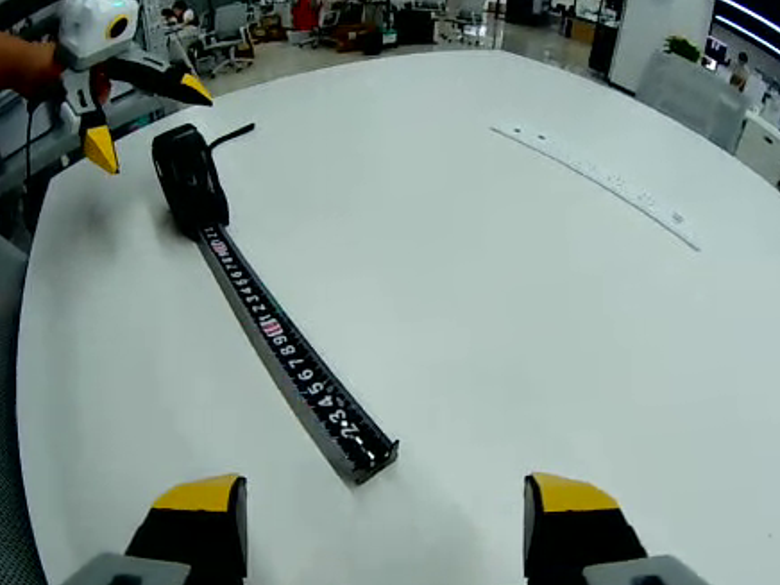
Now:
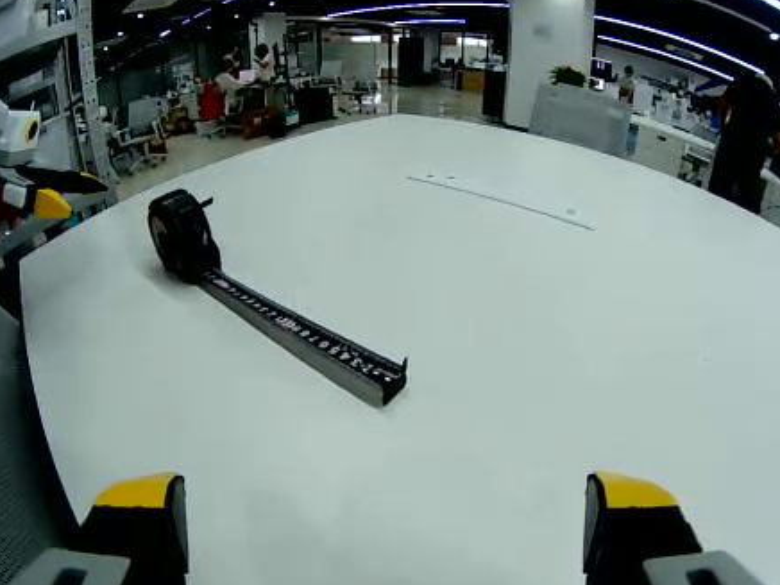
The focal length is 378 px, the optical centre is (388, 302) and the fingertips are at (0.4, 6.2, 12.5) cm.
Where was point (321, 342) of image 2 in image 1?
[296, 361]
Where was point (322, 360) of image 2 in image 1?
[291, 385]
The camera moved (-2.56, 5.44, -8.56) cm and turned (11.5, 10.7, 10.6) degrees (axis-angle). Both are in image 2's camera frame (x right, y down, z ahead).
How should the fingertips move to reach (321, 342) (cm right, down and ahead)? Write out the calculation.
Match in image 1: (296, 361)
Lens distortion: small
Without the rotation = (296, 361) rotated by (-11.5, -10.7, -10.6) degrees = (231, 475)
Parallax in y = 475 − 342 = 133 px
Pixels from centre = 475 − 302 = 173 px
Depth = (focal length × move down − pixels from centre × move ahead) / parallax = (378 × 5.44 − 173 × (-8.56)) / 133 = (2056.32 − (-1480.88)) / 133 = 3537.2 / 133 = 26.6 cm
Right of the camera = (x − centre x) × depth / focal length = (321 − 388) × 26.6 / 378 = -4.7 cm
Down from the camera = (y − centre y) × depth / focal length = (342 − 302) × 26.6 / 378 = 2.8 cm
From the fingertips = (right, down, depth) − fingertips = (-4.7, 2.8, 26.6) − (0.4, 6.2, 12.5) = (-5.1, -3.4, 14.1) cm
Between the fingers? no
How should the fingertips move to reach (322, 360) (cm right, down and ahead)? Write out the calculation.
Match in image 1: (291, 385)
Lens distortion: small
Without the rotation = (291, 385) rotated by (-11.5, -10.7, -10.6) degrees = (228, 505)
Parallax in y = 505 − 360 = 145 px
Pixels from centre = 505 − 302 = 203 px
Depth = (focal length × move down − pixels from centre × move ahead) / parallax = (378 × 5.44 − 203 × (-8.56)) / 145 = (2056.32 − (-1737.68)) / 145 = 3794 / 145 = 26.2 cm
Right of the camera = (x − centre x) × depth / focal length = (322 − 388) × 26.2 / 378 = -4.6 cm
Down from the camera = (y − centre y) × depth / focal length = (360 − 302) × 26.2 / 378 = 4.0 cm
From the fingertips = (right, down, depth) − fingertips = (-4.6, 4.0, 26.2) − (0.4, 6.2, 12.5) = (-5.0, -2.2, 13.7) cm
Between the fingers? no
